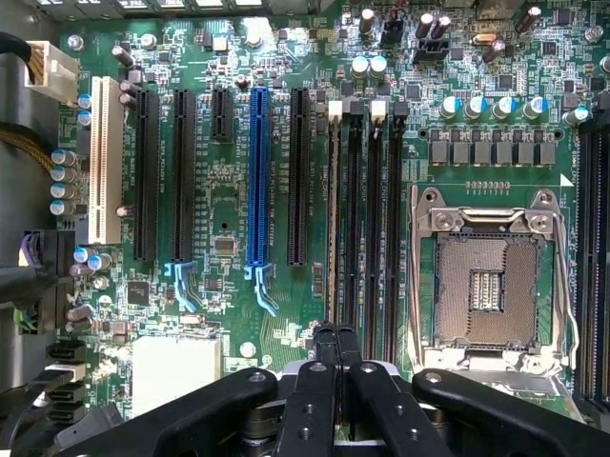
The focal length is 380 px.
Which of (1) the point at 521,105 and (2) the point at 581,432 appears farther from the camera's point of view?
(1) the point at 521,105

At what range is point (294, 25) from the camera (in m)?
0.196

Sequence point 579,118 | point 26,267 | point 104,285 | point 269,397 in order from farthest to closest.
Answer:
point 104,285 > point 579,118 > point 26,267 > point 269,397

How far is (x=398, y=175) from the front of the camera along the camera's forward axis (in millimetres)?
189

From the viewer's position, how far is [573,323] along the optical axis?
0.598 ft

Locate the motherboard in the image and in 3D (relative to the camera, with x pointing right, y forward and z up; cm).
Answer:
(220, 200), at (-4.5, 20.0, 1.7)

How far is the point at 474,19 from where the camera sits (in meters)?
0.189

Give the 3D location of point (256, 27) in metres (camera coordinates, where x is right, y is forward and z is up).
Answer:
(-0.025, 0.198, 0.110)

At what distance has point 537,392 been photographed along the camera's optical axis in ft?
0.588

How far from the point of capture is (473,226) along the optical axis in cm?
18.8

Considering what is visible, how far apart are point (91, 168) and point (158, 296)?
75mm

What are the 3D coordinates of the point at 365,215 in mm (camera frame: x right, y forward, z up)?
(31, 192, 9)

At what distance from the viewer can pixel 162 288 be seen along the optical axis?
0.664 feet

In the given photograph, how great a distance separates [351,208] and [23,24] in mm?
194

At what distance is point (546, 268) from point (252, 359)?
0.157 metres

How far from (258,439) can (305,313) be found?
0.100 meters

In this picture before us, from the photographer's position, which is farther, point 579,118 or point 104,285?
point 104,285

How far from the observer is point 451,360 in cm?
18.7
